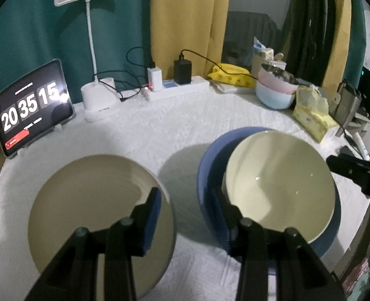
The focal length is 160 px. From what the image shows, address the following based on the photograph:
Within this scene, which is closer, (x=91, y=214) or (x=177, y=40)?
(x=91, y=214)

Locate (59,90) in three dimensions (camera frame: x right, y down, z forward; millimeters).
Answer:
(-317, -152, 281)

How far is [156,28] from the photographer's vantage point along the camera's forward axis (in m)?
0.310

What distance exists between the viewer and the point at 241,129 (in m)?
0.177

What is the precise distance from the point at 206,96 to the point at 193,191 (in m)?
0.286

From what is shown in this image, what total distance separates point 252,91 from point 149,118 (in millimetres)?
322

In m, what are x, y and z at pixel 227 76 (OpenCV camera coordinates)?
(0.124, -0.216, 0.409)

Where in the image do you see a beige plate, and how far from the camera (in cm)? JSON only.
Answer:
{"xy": [93, 203], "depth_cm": 17.6}

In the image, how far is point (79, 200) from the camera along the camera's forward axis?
0.173 meters

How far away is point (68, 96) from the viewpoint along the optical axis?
0.987 ft

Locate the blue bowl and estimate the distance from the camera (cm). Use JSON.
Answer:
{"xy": [209, 167], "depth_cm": 14.2}

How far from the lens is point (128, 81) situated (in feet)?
1.351

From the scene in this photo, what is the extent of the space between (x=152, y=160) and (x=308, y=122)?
0.377 meters

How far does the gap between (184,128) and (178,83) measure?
175 mm

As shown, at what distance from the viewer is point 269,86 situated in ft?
1.062

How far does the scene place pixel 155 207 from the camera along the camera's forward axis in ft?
0.325

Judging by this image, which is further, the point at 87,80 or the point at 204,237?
the point at 87,80

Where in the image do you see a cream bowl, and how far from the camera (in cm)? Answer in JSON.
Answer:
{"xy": [281, 185], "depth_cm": 16.0}

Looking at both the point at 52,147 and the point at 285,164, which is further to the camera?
the point at 52,147

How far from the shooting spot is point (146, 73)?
42.9 centimetres
